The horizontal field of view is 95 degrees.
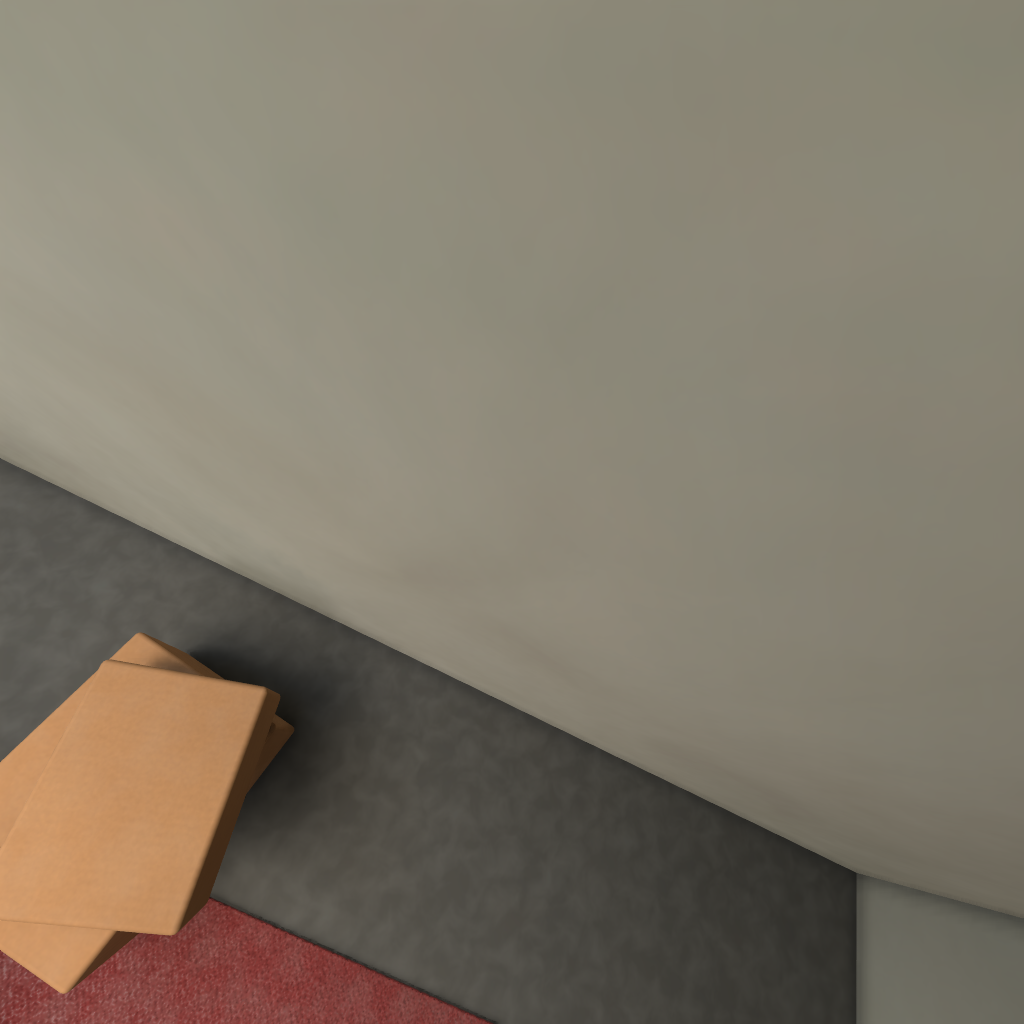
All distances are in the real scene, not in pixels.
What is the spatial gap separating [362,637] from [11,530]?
747 mm

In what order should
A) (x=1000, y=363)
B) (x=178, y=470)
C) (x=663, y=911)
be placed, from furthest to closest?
(x=663, y=911) > (x=178, y=470) > (x=1000, y=363)

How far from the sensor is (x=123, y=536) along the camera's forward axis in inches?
39.93

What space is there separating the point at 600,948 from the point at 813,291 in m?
1.217

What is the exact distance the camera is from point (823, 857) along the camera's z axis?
44.01 inches

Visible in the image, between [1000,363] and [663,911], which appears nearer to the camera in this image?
[1000,363]

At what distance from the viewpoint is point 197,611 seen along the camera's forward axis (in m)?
0.990

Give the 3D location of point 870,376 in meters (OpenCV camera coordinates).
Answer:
(0.140, -0.053, 0.181)

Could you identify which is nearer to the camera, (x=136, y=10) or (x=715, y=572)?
(x=136, y=10)

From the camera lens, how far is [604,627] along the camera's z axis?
1.596ft

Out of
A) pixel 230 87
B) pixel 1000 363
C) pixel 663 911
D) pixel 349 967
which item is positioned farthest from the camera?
pixel 663 911

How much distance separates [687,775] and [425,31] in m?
1.129

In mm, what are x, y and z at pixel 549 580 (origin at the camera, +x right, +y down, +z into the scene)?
(36, 66, 445)

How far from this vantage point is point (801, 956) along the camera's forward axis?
101.4 centimetres

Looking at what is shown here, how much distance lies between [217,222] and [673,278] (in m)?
0.234

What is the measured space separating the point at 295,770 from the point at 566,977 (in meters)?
0.656

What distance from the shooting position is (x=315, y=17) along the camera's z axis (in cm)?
15.6

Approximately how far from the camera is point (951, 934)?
91.4cm

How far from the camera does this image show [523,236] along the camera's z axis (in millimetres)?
188

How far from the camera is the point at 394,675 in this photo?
1039 mm

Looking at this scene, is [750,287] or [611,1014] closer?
[750,287]

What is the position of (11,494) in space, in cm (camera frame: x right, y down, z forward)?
(-106.9, -3.7, 99.2)

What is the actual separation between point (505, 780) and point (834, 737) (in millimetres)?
716
